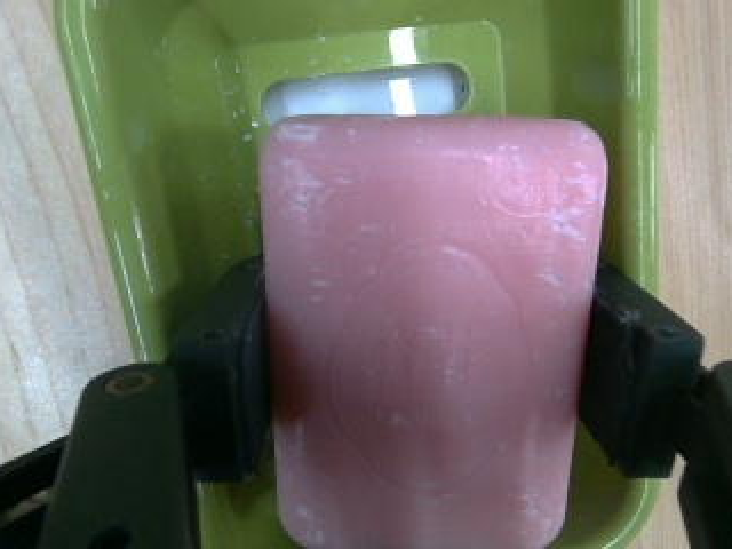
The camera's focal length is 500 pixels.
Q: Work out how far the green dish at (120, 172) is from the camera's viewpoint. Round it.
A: 8 cm.
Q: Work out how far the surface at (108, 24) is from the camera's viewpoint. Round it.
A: 7 cm.
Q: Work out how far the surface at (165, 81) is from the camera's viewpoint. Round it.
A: 8 cm.
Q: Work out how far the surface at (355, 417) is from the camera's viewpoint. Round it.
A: 7 cm.
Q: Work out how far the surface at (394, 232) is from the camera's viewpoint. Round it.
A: 6 cm.
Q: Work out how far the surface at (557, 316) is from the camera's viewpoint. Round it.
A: 7 cm.
